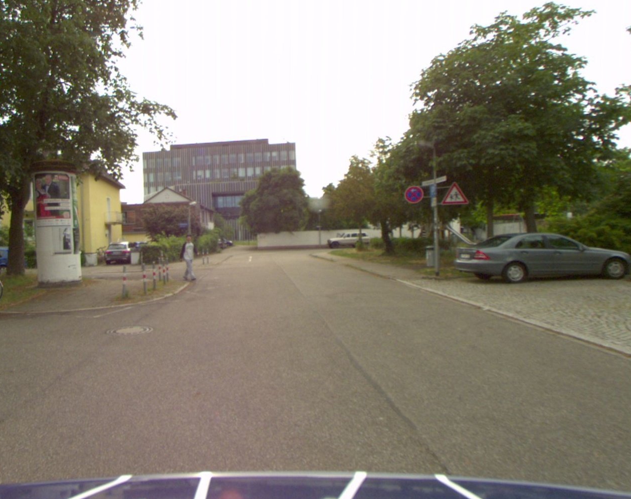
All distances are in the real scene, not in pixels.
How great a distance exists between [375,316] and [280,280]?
7.43 meters

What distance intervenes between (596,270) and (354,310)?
7.98 m

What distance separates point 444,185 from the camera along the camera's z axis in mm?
19567

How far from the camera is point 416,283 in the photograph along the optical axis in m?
16.4

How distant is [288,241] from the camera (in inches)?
2278

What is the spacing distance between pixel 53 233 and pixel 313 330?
957 centimetres

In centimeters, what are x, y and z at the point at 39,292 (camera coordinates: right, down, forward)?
(-864, 135, 1271)

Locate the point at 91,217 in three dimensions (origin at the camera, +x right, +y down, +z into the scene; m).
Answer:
(-16.16, -2.26, 29.92)

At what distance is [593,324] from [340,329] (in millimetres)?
4469

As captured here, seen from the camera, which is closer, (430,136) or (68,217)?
(68,217)

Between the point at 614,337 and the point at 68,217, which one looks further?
the point at 68,217

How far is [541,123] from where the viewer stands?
1603 centimetres

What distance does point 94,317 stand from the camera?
948 cm

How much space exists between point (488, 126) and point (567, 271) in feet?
15.7

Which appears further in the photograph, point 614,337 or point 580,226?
point 580,226

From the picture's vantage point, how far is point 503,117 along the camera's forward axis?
52.4 ft

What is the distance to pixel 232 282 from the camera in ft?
54.8

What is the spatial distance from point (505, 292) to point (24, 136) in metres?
15.0

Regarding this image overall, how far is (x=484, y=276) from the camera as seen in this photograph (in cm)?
1442

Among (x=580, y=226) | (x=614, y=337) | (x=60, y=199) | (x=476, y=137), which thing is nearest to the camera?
(x=614, y=337)

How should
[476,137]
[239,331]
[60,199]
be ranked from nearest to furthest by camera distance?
[239,331], [60,199], [476,137]

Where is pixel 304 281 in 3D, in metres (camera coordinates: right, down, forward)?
(-0.60, 1.13, 16.59)

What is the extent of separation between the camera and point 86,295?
1243 centimetres
